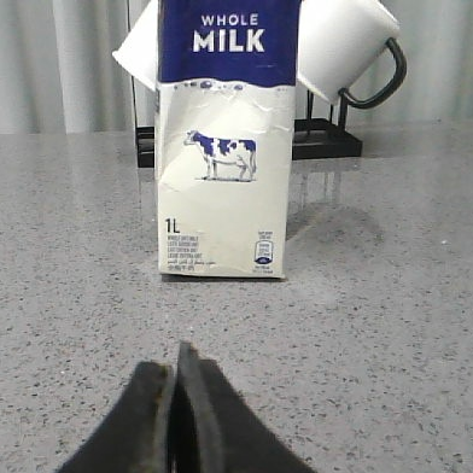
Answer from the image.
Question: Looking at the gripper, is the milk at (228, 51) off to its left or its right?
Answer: Right

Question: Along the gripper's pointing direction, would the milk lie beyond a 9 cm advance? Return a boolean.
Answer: True

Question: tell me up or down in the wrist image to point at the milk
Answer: Up

